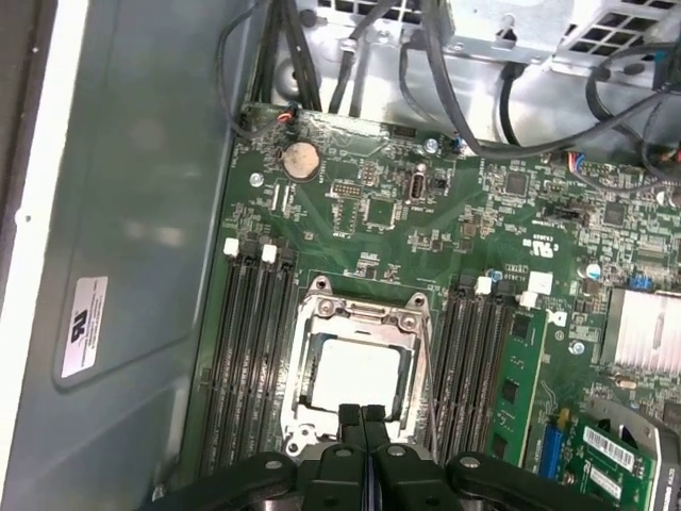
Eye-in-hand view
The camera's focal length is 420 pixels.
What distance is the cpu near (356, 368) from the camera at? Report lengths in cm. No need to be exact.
About 23 centimeters from the camera.

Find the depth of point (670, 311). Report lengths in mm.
229 millimeters.

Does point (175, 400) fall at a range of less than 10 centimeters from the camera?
No

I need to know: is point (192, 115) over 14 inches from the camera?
No

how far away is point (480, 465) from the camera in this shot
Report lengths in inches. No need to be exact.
The depth is 4 inches.

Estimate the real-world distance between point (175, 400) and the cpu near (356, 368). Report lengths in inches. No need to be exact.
4 inches

